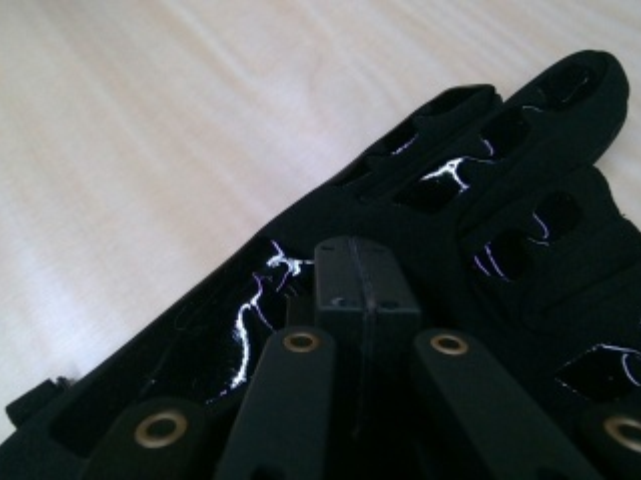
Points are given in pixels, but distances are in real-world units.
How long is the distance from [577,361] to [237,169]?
0.100 m

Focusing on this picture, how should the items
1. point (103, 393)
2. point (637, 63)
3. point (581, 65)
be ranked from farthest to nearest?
point (637, 63), point (581, 65), point (103, 393)

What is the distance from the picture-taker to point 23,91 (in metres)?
0.148

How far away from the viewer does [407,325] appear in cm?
7.4

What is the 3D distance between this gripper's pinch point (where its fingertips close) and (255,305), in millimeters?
28

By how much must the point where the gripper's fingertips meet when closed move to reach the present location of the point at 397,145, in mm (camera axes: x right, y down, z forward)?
(15, -32, 4)

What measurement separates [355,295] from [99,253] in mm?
84

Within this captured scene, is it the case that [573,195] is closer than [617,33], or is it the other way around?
[573,195]

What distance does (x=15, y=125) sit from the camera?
0.465 feet

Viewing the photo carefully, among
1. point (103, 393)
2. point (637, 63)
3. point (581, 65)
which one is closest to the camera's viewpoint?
point (103, 393)

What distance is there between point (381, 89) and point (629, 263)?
0.086m

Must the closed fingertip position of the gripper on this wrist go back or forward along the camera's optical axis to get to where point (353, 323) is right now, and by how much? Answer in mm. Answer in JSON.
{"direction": "back", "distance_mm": 39}

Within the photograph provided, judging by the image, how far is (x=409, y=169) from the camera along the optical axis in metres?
0.111

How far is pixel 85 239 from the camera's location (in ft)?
0.410

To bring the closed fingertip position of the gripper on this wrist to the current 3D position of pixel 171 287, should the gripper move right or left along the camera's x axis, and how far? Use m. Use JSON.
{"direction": "left", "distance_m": 0.046}

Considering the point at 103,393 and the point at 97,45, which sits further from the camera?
the point at 97,45

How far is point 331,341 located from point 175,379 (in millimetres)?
40

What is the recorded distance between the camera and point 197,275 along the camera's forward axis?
0.394 ft

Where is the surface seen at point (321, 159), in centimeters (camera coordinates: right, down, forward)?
(0.0, -2.5, 13.3)

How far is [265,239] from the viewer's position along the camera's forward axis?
101mm

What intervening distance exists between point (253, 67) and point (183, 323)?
95mm

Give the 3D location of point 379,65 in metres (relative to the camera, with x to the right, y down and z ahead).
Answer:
(0.020, -0.059, 0.147)

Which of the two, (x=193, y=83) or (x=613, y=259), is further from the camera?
(x=193, y=83)

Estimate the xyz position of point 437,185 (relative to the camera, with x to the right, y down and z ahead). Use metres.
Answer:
(0.028, -0.013, 0.106)

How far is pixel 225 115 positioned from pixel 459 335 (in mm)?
104

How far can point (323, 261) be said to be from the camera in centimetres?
8.9

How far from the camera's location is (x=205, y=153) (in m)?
0.135
